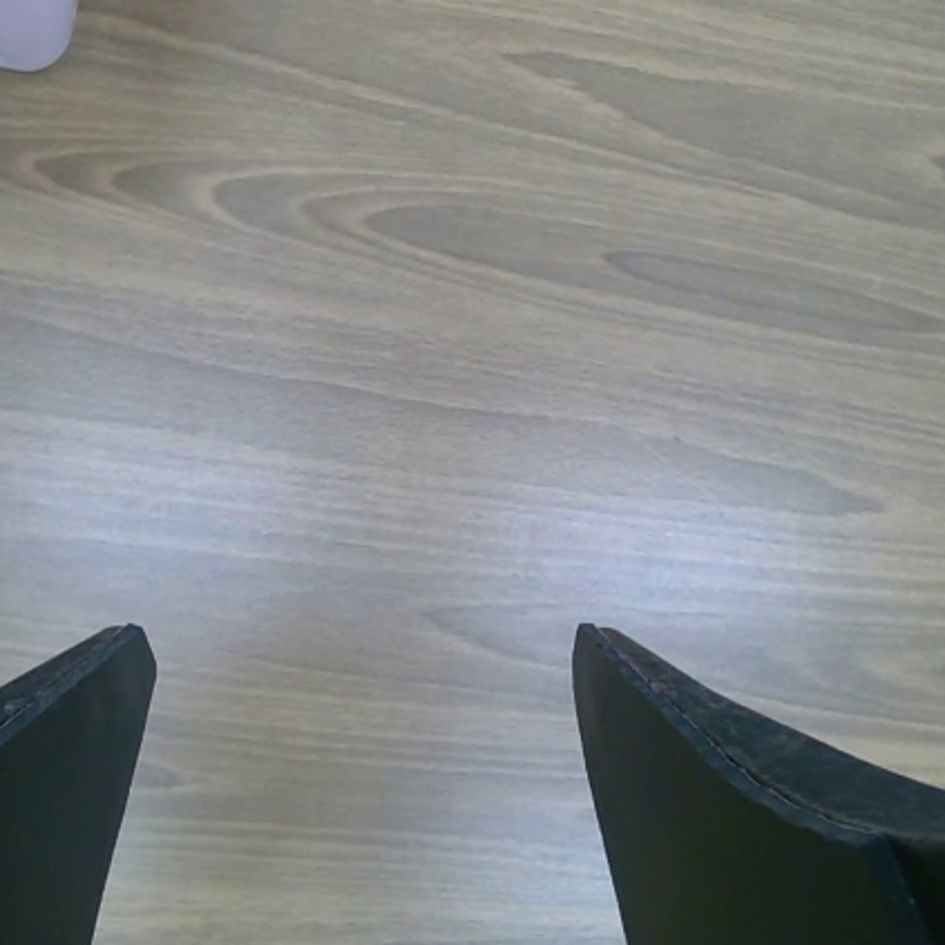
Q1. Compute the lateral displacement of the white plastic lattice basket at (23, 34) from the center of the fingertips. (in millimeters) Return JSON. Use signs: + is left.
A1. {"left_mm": 111}

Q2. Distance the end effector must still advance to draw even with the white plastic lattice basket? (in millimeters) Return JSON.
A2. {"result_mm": 218}

